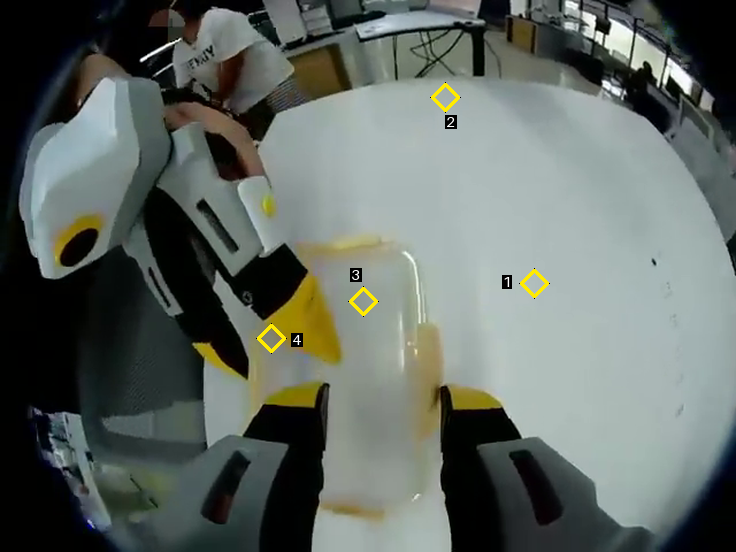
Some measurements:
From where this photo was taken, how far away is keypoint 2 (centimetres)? approximately 34.7 cm
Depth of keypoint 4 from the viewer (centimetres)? approximately 22.9 cm
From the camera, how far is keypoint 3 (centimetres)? approximately 22.3 cm
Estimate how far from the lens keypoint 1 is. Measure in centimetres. approximately 19.4 cm
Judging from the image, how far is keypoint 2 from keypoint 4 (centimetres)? approximately 48.1 cm
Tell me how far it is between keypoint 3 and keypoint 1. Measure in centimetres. approximately 16.2 cm
